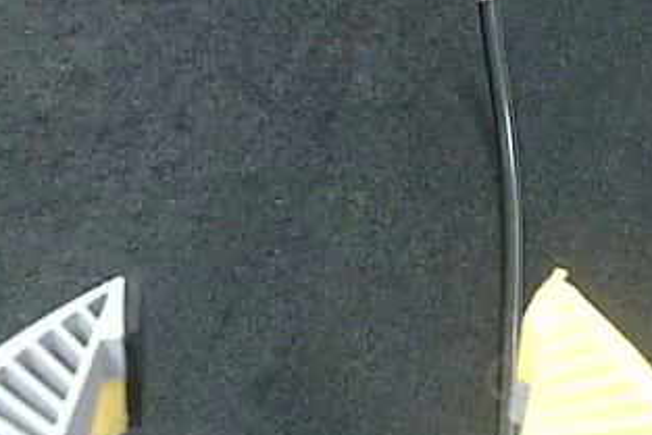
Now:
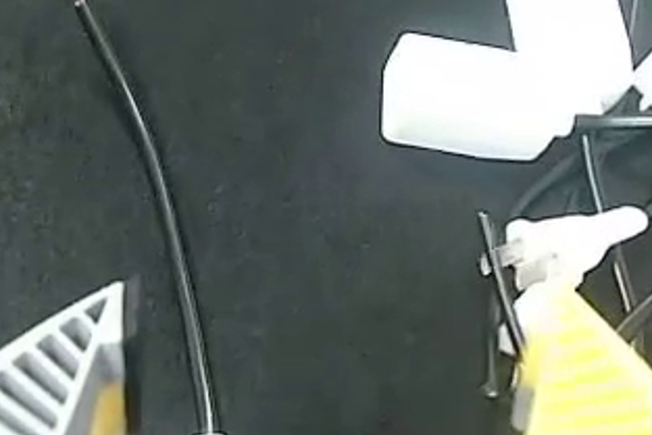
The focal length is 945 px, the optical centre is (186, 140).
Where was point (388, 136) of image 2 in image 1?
out of view
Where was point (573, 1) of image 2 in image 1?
out of view
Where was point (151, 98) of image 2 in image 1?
[520, 122]
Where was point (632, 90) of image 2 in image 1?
out of view
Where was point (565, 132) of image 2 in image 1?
out of view
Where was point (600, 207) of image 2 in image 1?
out of view
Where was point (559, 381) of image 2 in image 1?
on the gripper
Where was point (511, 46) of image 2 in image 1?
out of view
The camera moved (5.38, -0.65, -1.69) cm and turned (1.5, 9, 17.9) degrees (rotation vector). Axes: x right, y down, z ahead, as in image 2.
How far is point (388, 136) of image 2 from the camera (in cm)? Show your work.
Same point in image 1: out of view, so can't triangulate
Depth by eye ≈ 28.2 cm
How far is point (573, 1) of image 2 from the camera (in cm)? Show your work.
Same point in image 1: out of view, so can't triangulate
Depth by eye ≈ 29.8 cm
